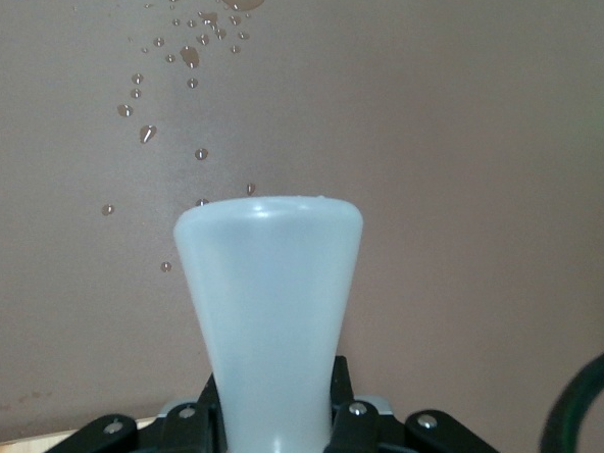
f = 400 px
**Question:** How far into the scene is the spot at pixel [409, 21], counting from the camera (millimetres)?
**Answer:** 412 millimetres.

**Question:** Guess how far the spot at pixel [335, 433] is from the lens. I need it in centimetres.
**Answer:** 10.3 centimetres.

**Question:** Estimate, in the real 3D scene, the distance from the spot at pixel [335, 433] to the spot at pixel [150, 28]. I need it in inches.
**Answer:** 15.5 inches.

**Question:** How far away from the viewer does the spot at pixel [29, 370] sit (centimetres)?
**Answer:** 29.0 centimetres.

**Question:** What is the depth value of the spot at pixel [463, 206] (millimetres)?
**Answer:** 366 millimetres.

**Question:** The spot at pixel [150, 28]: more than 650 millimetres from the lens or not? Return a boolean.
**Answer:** False

